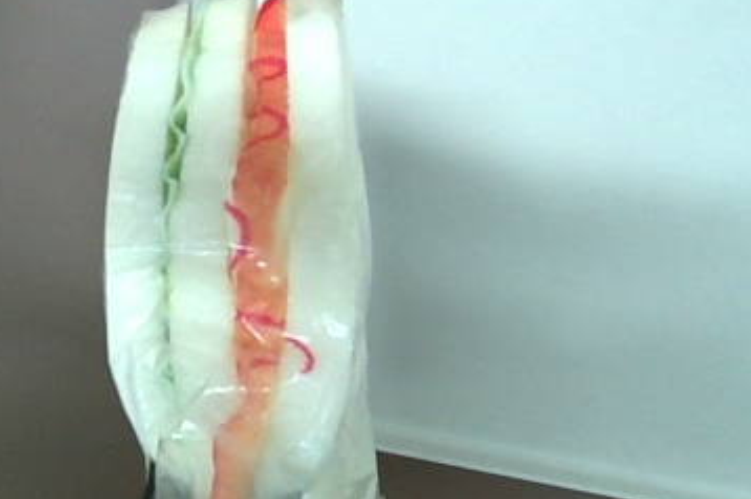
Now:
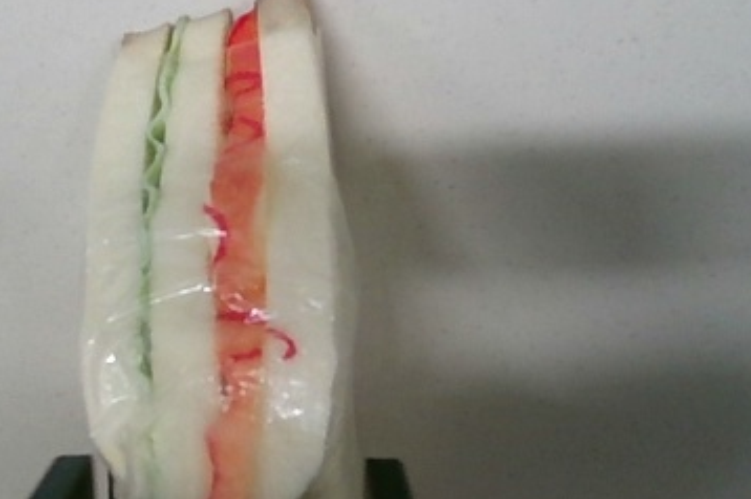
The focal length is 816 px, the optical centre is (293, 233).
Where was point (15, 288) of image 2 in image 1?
[404, 232]
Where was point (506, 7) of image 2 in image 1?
[746, 155]
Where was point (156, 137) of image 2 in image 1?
moved
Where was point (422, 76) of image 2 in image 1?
[690, 178]
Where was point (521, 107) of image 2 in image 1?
[734, 207]
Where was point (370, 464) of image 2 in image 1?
on the gripper
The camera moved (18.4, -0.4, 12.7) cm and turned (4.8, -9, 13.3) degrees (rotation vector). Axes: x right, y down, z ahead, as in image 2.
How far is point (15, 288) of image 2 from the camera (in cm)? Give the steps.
Match in image 1: (404, 232)
Lens distortion: small
Without the rotation = (404, 232) rotated by (-4.8, 9, -13.3) degrees = (543, 259)
Parallax in x = 543 - 15 = 528 px
Pixels from centre = 543 - 293 = 250 px
Depth = (focal length * move right - pixels from centre * move ahead) / parallax = (816 * 18.4 - 250 * 12.7) / 528 = (15014.4 - 3175) / 528 = 11839.4 / 528 = 22.4 cm
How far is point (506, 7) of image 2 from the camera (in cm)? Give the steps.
Match in image 1: (746, 155)
Lens distortion: small
Without the rotation = (746, 155) rotated by (-4.8, 9, -13.3) degrees = (898, 91)
Parallax in x = 898 - 506 = 392 px
Pixels from centre = 898 - 293 = 605 px
Depth = (focal length * move right - pixels from centre * move ahead) / parallax = (816 * 18.4 - 605 * 12.7) / 392 = (15014.4 - 7683.5) / 392 = 7330.9 / 392 = 18.7 cm
